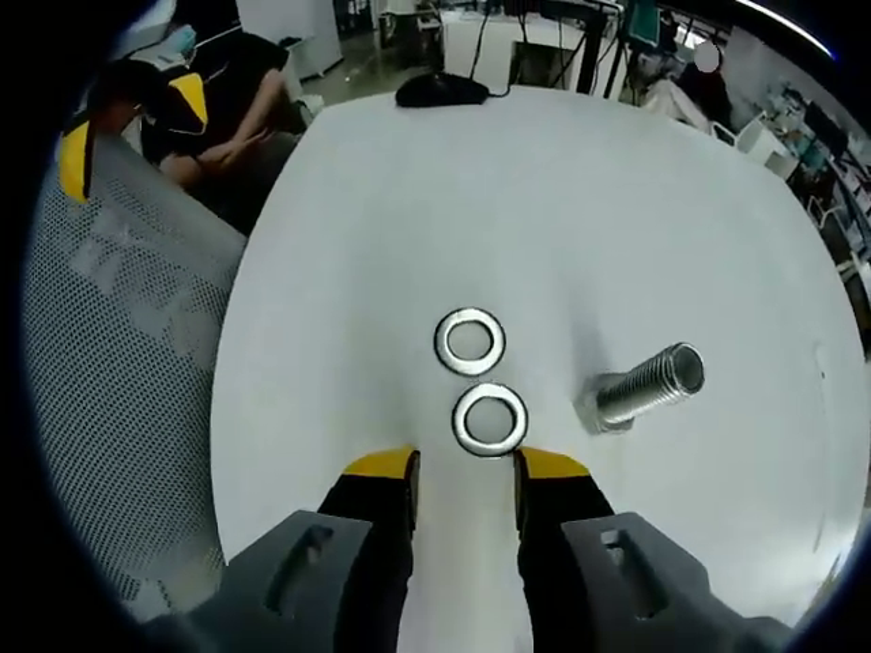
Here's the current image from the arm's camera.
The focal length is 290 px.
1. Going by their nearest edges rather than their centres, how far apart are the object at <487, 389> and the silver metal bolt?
25 mm
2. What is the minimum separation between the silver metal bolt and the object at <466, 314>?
45 mm
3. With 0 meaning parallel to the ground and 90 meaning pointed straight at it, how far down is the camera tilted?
65 degrees
